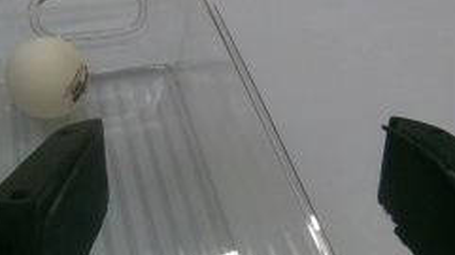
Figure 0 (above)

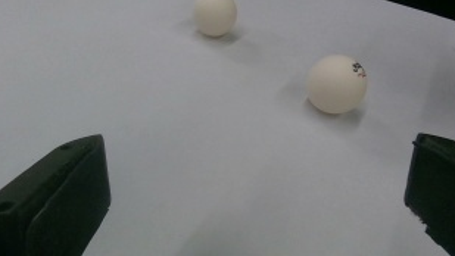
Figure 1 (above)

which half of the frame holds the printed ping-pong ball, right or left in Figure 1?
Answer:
right
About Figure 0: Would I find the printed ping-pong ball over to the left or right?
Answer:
left
